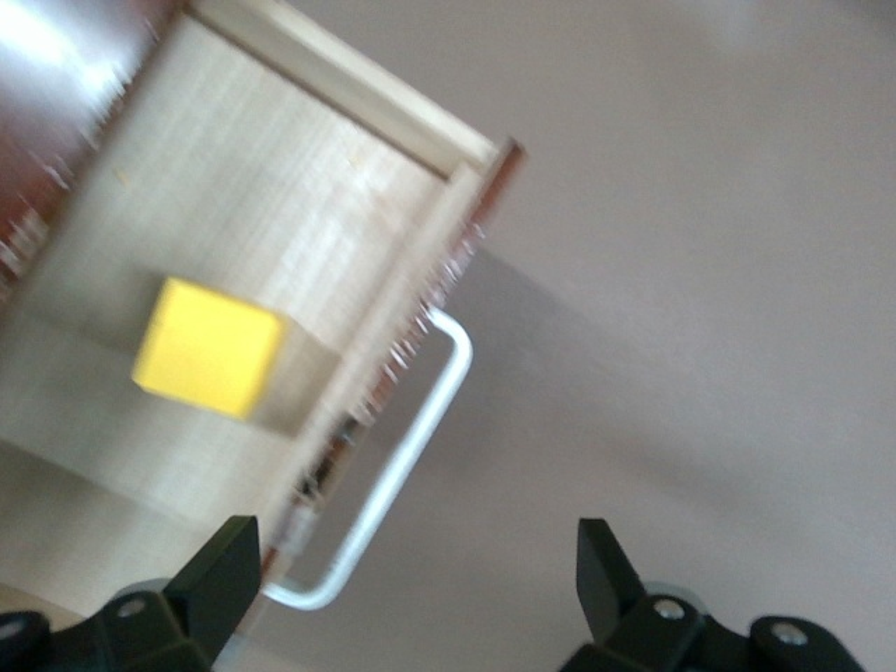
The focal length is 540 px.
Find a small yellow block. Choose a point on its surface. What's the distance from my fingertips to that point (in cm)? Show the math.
Where the fingertips would meet: at (418, 547), depth ~ 16.4 cm
Small yellow block: at (210, 346), depth ~ 25.0 cm
Ahead = object depth - fingertip depth = 25.0 - 16.4 = 8.6 cm
Right of the fingertips ~ -10.1 cm
Down from the fingertips ~ -6.0 cm
Straight-line distance = sqrt(ahead**2 + right**2 + down**2) = sqrt(8.6**2 + (-10.1)**2 + (-6.0)**2) = 14.6 cm
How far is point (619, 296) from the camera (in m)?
0.44
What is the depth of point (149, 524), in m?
0.29
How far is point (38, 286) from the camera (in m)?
0.26
